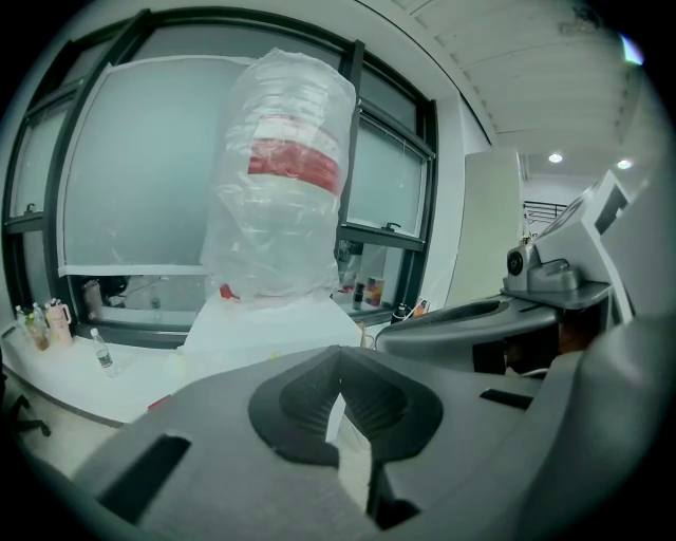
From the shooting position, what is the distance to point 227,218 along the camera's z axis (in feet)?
0.600

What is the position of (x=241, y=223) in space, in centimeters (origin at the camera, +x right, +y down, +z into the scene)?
(-12.7, -6.2, 18.9)

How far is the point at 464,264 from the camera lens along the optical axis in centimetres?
102.3

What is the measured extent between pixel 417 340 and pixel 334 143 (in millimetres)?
306

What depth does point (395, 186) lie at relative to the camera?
1.073m

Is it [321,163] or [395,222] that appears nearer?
[321,163]

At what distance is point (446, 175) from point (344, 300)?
4.833ft

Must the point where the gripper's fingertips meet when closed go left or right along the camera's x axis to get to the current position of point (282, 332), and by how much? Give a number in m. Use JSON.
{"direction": "left", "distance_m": 0.094}

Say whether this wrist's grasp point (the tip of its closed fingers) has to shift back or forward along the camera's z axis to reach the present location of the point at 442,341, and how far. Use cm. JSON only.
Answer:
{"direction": "back", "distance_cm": 4.3}

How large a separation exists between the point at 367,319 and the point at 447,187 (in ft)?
4.308

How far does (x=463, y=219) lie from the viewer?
1.021 metres

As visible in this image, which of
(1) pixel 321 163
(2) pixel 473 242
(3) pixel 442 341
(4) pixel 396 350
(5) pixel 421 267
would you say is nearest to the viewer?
(3) pixel 442 341

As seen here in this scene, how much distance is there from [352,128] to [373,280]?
1308 mm

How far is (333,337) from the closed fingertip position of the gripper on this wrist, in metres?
0.158

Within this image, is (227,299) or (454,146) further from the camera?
(454,146)

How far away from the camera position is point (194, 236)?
0.587 m

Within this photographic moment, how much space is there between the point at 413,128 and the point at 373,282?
163.4 centimetres

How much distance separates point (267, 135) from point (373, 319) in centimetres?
130.6

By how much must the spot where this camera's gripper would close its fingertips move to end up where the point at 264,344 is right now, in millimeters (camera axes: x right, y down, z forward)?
(-111, 53, 94)

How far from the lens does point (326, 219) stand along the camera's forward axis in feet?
0.862

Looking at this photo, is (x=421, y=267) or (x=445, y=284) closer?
(x=445, y=284)

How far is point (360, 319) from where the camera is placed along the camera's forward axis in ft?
4.051

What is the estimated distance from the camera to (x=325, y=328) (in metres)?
0.272

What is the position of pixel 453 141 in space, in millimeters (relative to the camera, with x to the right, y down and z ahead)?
(1020, -1132, 981)

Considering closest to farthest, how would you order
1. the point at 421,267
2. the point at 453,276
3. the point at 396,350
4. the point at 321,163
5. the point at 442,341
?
the point at 442,341 < the point at 396,350 < the point at 321,163 < the point at 453,276 < the point at 421,267

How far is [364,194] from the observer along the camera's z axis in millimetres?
949

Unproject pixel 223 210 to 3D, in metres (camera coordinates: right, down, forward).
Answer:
(-0.152, -0.080, 0.181)
